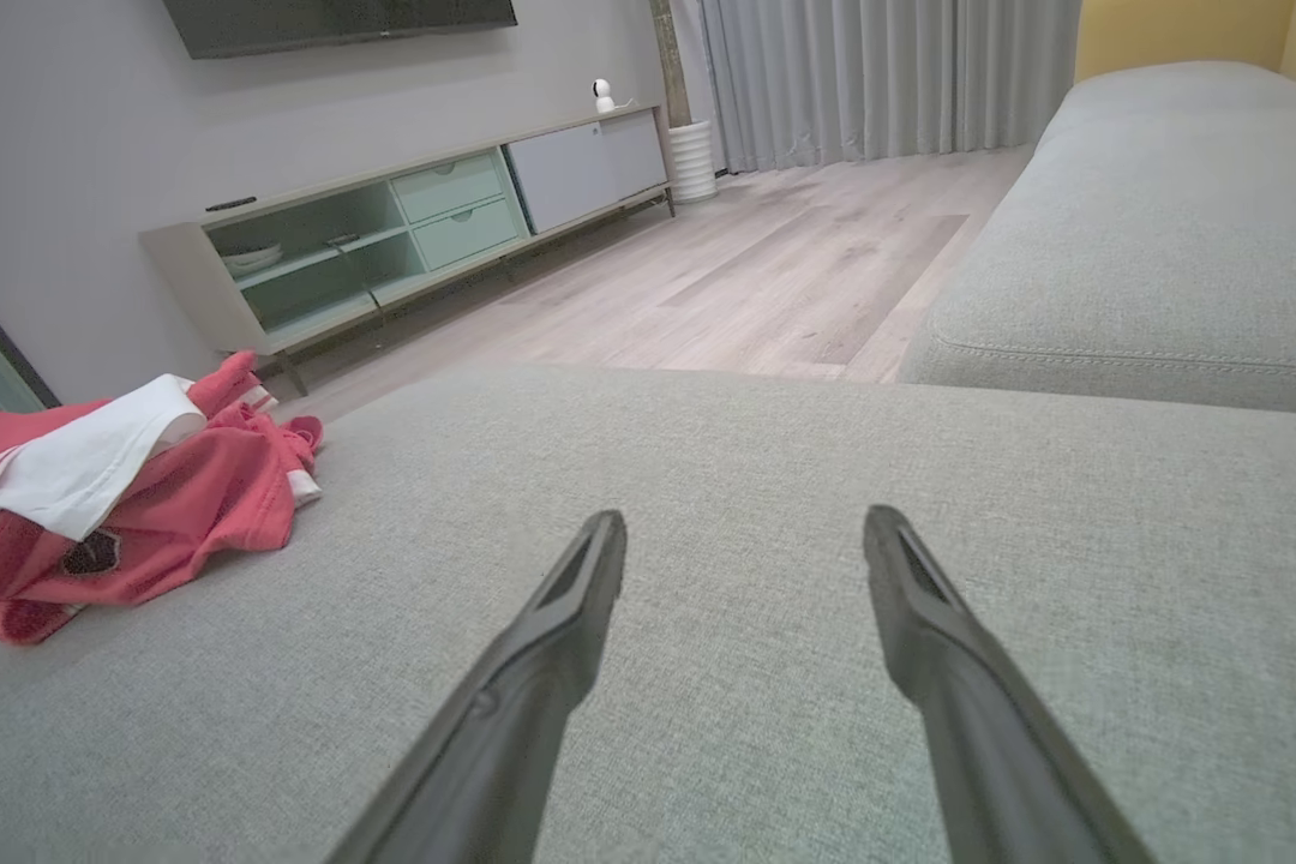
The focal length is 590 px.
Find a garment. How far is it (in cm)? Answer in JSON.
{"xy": [221, 481], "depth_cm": 31.8}
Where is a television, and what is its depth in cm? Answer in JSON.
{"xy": [263, 31], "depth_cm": 164.7}
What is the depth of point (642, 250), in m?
2.446
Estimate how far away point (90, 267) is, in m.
1.479
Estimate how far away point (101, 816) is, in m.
0.204
